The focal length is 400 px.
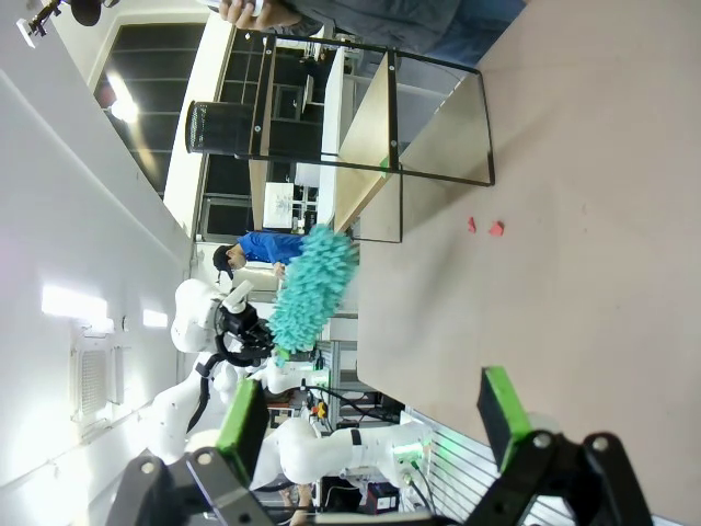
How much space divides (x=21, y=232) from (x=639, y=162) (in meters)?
2.51

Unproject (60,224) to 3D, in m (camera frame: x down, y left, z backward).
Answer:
(-0.309, 1.892, -2.065)

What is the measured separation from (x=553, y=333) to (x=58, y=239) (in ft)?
8.92

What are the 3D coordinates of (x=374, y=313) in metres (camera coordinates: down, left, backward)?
(0.120, -0.065, -1.115)

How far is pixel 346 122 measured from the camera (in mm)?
1962

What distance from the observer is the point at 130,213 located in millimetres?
3182

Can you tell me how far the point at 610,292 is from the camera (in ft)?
1.03

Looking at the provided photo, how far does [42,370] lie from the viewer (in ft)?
6.05

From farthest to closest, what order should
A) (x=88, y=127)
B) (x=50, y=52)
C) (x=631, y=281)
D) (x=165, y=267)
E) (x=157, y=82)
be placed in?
(x=157, y=82) → (x=165, y=267) → (x=88, y=127) → (x=50, y=52) → (x=631, y=281)

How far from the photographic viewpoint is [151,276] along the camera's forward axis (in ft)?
12.59

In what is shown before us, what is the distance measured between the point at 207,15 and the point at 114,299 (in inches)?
178.12

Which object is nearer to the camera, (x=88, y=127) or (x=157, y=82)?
(x=88, y=127)

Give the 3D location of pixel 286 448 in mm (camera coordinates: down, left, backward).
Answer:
(461, 169, -948)

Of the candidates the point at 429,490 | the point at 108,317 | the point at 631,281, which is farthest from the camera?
the point at 108,317

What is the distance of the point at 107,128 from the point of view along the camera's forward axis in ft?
8.23

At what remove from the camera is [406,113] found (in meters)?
2.13

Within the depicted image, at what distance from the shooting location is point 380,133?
54.3 cm

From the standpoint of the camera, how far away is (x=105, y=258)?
278.5 cm

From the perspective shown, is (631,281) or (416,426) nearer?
(631,281)

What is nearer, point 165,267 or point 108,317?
point 108,317

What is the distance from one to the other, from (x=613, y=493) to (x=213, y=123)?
25.61 inches

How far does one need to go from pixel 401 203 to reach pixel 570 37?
0.61 meters

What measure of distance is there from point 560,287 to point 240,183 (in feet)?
16.36
